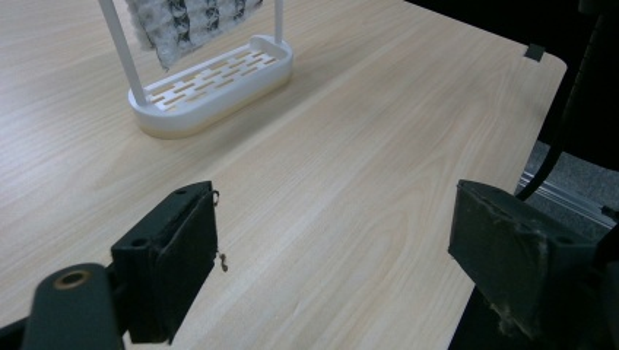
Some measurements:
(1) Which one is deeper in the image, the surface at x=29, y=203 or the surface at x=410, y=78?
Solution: For the surface at x=410, y=78 versus the surface at x=29, y=203, the deeper object is the surface at x=410, y=78.
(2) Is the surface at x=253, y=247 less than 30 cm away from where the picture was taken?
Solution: yes
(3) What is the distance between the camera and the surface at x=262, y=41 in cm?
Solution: From where the picture was taken, the surface at x=262, y=41 is about 33.7 cm away.
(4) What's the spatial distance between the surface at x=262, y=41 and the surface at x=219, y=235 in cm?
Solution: The estimated distance from the surface at x=219, y=235 to the surface at x=262, y=41 is 22.3 cm.
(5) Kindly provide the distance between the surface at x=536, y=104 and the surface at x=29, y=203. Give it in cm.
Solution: The surface at x=536, y=104 and the surface at x=29, y=203 are 47.2 cm apart.
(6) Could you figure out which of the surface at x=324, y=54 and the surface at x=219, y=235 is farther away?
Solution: Given the surface at x=324, y=54 and the surface at x=219, y=235, the farther one from the lens is the surface at x=324, y=54.
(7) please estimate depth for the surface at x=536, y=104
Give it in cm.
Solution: Looking through the camera, the surface at x=536, y=104 is about 35.1 cm away.
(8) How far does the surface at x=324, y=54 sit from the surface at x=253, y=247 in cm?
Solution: The vector from the surface at x=253, y=247 to the surface at x=324, y=54 has a length of 26.1 cm.
